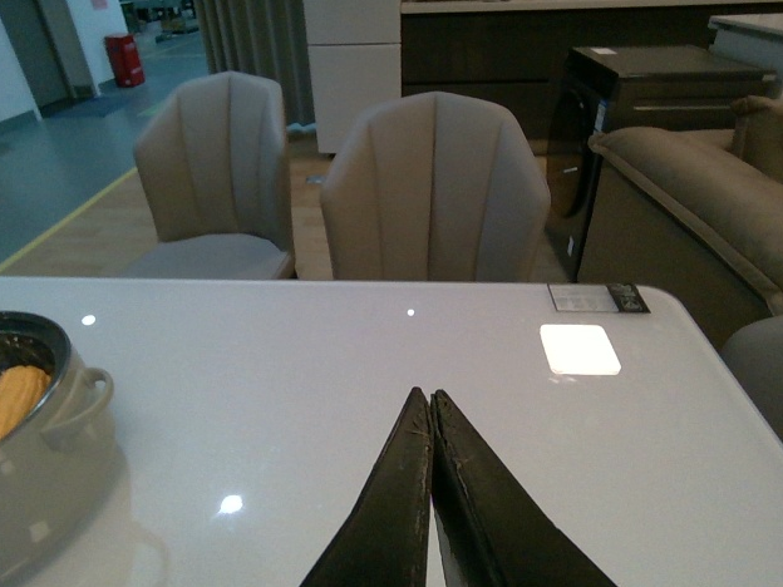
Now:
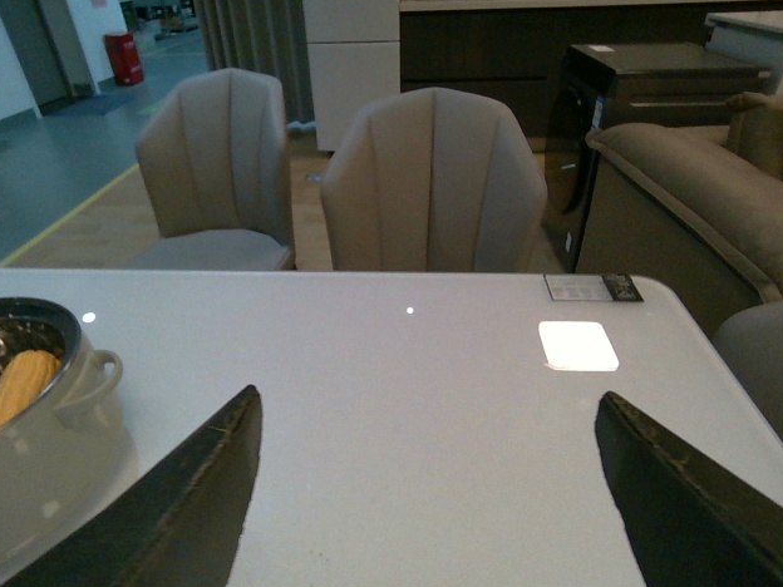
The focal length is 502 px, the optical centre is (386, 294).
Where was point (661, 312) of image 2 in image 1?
[669, 324]
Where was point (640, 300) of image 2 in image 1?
[647, 311]
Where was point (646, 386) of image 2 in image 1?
[654, 401]
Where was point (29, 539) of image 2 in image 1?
[15, 566]
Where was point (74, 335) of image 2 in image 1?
[64, 352]
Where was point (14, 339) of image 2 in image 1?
[3, 354]
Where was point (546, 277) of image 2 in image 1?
[550, 287]
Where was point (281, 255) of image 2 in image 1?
[281, 260]
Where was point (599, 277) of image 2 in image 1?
[604, 287]
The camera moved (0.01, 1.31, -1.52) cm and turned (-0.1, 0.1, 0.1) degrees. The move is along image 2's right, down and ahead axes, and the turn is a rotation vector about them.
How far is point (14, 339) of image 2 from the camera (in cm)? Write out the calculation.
Same point in image 1: (3, 354)
Lens distortion: small
Without the rotation = (3, 354) rotated by (0.1, -0.1, -0.1) degrees = (2, 354)
Shift in y = 354 - 339 = 15 px
Pixels from centre = 354 - 294 = 60 px
Depth = (focal length * move down - pixels from centre * move ahead) / shift = (502 * 1.31 - 60 * (-1.52)) / 15 = (657.62 - (-91.2)) / 15 = 748.82 / 15 = 49.9 cm
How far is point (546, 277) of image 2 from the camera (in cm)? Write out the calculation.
Same point in image 1: (550, 287)
Lens distortion: small
Without the rotation = (550, 287) rotated by (0.1, -0.1, -0.1) degrees = (549, 286)
Shift in y = 286 - 277 = 9 px, too small to triangulate
Depth ~ 82.1 cm
